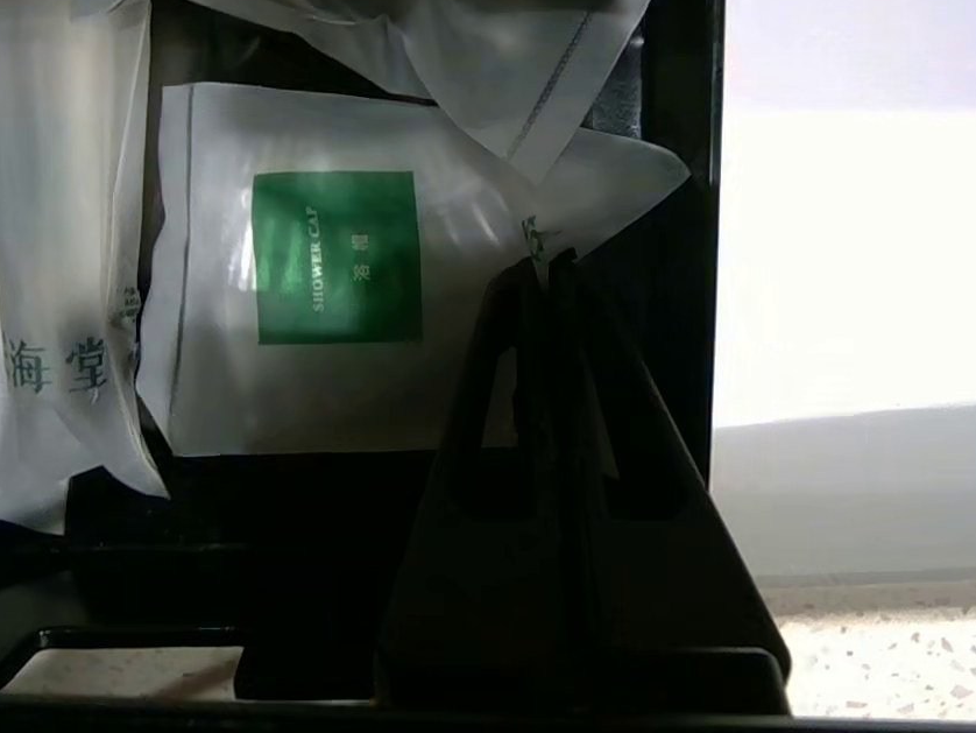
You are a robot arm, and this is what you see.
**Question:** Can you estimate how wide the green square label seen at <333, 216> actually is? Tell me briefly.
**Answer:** Best guess: 32 mm.

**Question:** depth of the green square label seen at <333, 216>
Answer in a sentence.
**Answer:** That's 144 mm.

